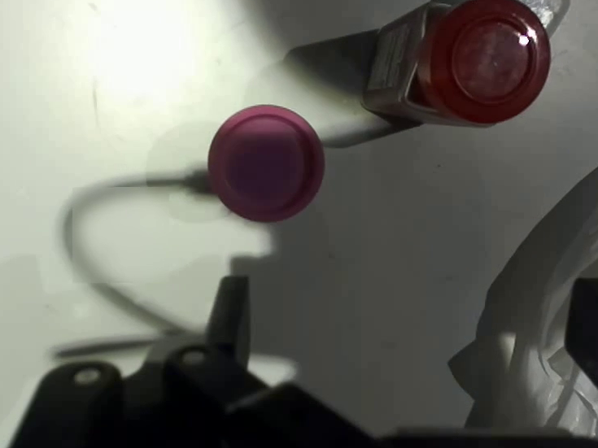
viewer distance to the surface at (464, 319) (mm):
341
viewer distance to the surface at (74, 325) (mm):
318
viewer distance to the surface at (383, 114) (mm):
314
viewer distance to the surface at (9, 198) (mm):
302
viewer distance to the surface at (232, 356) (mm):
123
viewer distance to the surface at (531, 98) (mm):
211
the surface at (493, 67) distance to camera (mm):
206
